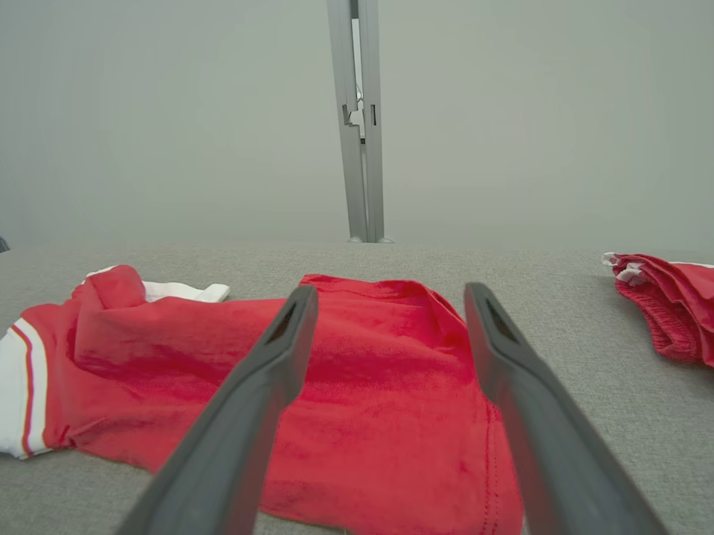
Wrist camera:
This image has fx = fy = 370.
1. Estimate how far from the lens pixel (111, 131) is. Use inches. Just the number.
31.0
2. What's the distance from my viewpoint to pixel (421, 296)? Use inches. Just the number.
11.9
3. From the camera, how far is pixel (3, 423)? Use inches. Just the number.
9.4
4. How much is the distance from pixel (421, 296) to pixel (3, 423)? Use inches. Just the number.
11.8
